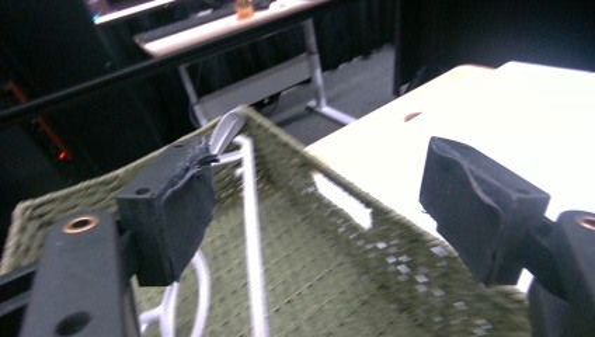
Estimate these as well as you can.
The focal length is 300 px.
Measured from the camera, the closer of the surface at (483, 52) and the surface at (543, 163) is the surface at (543, 163).
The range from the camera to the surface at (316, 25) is 2.093 meters.
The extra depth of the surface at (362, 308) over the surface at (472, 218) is 0.181 meters.
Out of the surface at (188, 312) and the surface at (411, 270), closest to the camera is the surface at (411, 270).
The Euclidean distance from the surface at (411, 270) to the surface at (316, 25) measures 2.157 meters.
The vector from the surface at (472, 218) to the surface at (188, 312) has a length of 0.287 meters.
